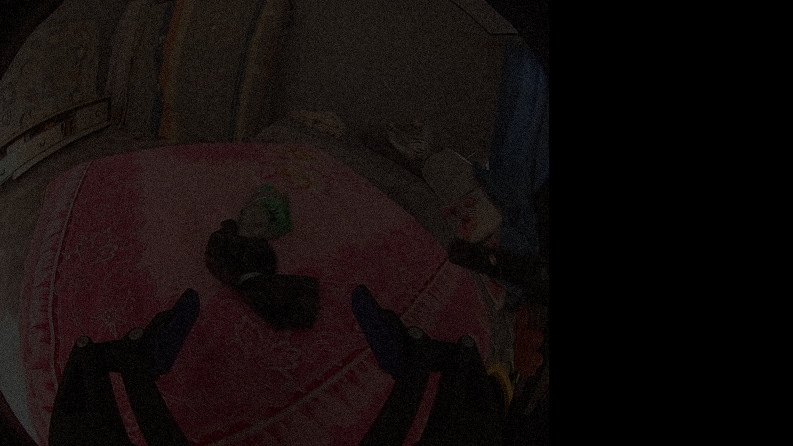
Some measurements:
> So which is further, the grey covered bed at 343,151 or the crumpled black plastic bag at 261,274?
grey covered bed
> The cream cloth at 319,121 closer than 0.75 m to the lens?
no
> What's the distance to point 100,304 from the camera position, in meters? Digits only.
0.134
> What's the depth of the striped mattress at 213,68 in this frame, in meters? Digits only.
1.393
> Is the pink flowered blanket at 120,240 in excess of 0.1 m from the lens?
yes
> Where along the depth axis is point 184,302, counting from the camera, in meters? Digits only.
0.097
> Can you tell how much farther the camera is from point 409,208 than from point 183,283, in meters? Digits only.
0.816
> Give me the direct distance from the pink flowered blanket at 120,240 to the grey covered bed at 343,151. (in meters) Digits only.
1.383
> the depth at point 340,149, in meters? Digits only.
1.296
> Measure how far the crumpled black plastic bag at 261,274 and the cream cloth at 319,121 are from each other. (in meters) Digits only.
1.748
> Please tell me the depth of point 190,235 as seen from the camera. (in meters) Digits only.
0.231
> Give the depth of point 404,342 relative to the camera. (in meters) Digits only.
0.066
